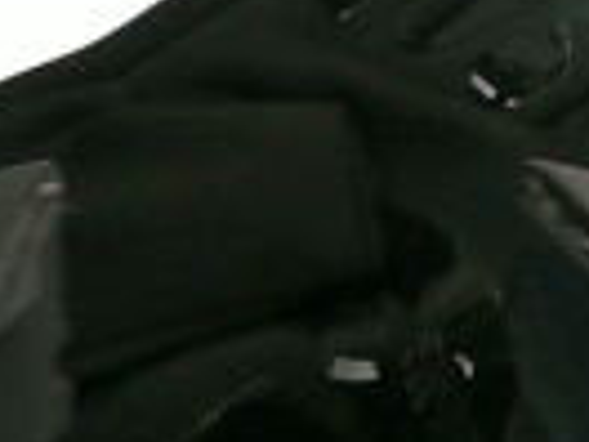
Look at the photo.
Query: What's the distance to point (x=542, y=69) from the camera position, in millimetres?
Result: 156 millimetres
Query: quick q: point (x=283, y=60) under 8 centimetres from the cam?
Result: no
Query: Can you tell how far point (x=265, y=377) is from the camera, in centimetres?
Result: 10.8 centimetres
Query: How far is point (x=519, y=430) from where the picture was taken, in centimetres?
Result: 11.9 centimetres
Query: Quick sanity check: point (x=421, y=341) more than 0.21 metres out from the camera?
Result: no
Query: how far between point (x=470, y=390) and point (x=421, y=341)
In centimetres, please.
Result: 0.8 centimetres
